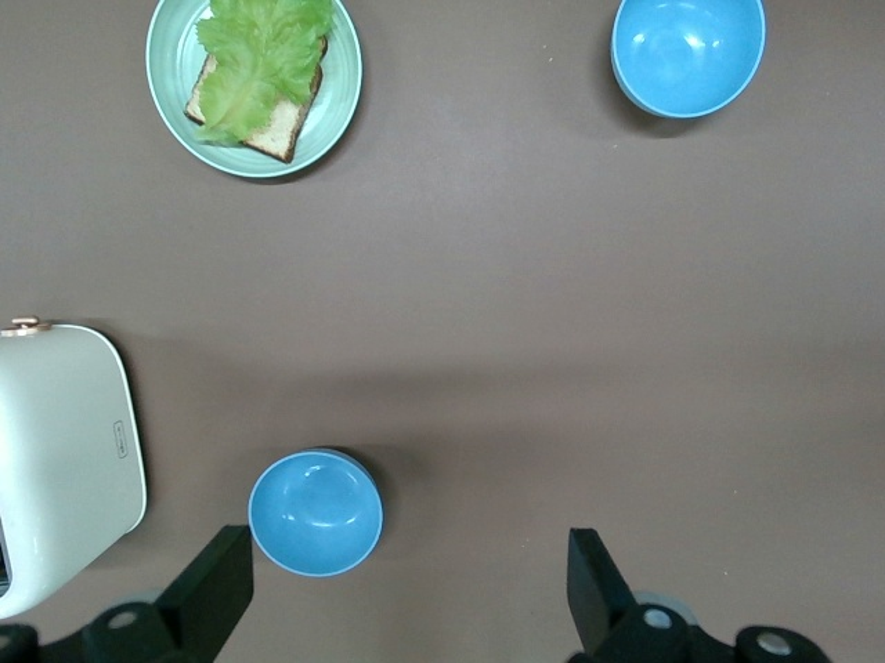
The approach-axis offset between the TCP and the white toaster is 293 mm.
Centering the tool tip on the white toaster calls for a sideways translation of 317 mm left.
